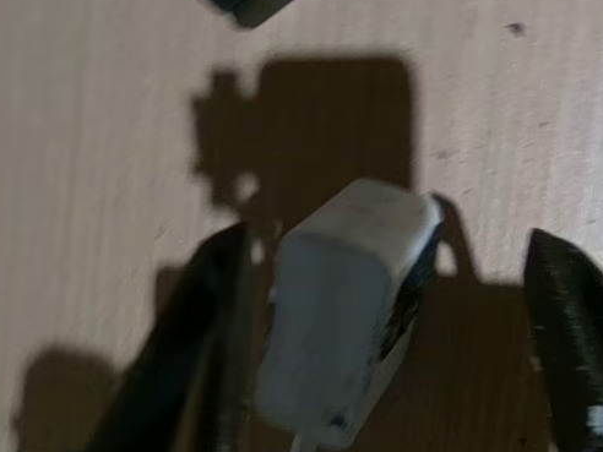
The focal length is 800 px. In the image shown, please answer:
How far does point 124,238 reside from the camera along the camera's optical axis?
0.287m

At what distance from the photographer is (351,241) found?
0.178 meters

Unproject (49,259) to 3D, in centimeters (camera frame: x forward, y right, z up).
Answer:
(29.9, -9.3, -1.3)

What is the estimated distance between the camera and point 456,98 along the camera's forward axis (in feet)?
0.801

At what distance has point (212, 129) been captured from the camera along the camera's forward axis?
10.75 inches

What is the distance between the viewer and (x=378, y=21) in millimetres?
252

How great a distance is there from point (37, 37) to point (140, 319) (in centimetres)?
10.9

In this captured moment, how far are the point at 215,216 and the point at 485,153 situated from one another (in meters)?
0.092

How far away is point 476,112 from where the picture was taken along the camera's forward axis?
9.53 inches

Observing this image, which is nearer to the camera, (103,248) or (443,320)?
(443,320)

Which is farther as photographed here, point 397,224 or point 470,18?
point 470,18

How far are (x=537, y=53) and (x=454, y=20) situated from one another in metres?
0.027

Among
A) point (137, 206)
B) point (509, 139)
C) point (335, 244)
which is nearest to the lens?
point (335, 244)

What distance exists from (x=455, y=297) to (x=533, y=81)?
0.068 meters

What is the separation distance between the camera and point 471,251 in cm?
24.3

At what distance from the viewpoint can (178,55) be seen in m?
0.277

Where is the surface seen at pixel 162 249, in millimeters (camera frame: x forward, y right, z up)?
(281, -48, -9)

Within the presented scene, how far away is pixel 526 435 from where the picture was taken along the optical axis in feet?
0.780

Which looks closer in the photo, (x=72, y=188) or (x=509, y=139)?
(x=509, y=139)

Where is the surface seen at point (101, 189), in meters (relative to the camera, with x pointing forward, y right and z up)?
(0.290, -0.072, 0.013)

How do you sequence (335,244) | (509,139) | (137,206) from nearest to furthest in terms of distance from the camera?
(335,244)
(509,139)
(137,206)

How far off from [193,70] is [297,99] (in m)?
0.040

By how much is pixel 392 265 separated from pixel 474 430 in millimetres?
92
